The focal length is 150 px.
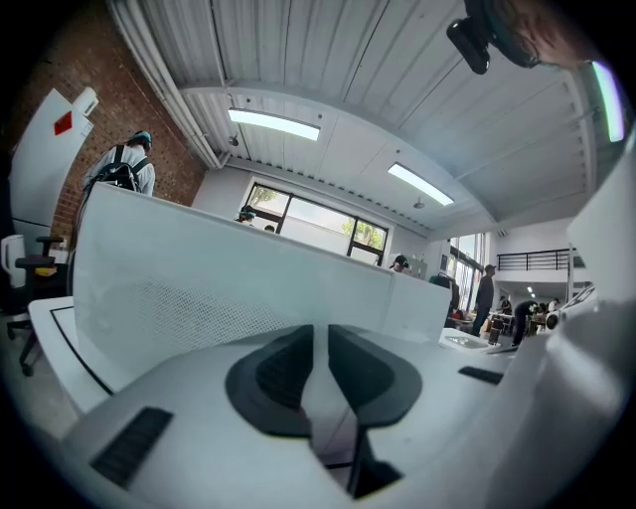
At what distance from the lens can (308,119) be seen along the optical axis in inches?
62.47

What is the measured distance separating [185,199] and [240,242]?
11.391ft

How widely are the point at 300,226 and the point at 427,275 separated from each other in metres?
3.604

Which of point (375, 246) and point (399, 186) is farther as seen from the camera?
point (375, 246)

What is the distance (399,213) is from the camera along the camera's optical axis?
331.4 cm

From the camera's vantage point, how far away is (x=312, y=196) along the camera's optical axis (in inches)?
123.53

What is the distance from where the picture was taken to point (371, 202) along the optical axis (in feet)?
10.610

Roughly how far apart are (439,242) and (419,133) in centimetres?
359.0

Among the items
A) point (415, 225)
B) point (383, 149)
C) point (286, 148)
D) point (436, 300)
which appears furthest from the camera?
point (415, 225)

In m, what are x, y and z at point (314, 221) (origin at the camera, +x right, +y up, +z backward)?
(-0.094, 0.742, -3.330)

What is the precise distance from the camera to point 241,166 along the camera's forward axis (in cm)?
267.5

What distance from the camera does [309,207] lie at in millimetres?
3331

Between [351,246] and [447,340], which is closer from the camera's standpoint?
[447,340]

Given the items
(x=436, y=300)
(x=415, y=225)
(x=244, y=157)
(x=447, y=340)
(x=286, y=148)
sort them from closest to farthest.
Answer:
(x=436, y=300)
(x=447, y=340)
(x=286, y=148)
(x=244, y=157)
(x=415, y=225)

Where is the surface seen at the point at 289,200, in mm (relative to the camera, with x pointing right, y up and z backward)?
(-643, 1195, -3191)

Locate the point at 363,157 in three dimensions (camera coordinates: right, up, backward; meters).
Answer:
(0.687, 1.491, -2.034)

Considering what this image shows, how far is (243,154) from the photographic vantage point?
8.348 feet

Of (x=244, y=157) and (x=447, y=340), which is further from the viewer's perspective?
(x=244, y=157)

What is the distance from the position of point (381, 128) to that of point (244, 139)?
7.389 ft

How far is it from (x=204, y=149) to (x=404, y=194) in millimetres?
3784

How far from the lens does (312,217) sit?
332.9cm

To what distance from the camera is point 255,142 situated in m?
2.173

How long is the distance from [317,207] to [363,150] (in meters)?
1.672
